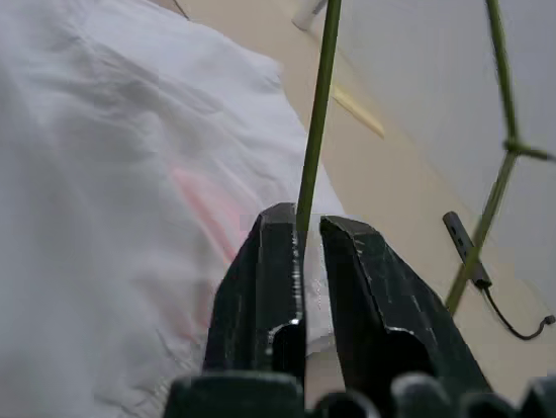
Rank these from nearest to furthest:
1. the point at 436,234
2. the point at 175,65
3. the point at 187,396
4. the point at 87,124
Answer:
the point at 187,396, the point at 87,124, the point at 175,65, the point at 436,234

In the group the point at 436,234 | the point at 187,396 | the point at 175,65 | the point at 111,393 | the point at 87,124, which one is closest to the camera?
the point at 187,396

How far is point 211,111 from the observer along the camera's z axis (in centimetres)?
32.6

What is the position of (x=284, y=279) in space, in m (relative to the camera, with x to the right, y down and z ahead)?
(0.001, 0.012, 0.068)

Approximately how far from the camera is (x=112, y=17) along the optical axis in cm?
32.6

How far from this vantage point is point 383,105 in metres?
0.696

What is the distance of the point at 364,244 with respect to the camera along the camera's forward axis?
0.254ft

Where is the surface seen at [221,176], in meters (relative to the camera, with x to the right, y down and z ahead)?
(-0.040, -0.023, 0.286)

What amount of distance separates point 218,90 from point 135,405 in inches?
10.73

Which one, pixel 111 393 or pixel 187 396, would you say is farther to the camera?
pixel 111 393

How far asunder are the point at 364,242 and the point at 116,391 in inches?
5.15

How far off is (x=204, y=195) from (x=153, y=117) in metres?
0.062

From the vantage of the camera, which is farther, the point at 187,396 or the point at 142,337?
the point at 142,337

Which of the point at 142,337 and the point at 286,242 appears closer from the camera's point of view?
the point at 286,242

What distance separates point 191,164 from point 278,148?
11.7 centimetres

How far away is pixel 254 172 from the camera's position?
31.6 cm

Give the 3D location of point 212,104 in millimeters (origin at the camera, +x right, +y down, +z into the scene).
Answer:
(-54, -87, 334)

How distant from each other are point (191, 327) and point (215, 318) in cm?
14.0

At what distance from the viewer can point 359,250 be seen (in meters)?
0.075

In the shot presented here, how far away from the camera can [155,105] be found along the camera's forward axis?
0.269m

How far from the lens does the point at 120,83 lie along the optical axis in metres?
0.252

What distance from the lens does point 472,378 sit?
5.8cm
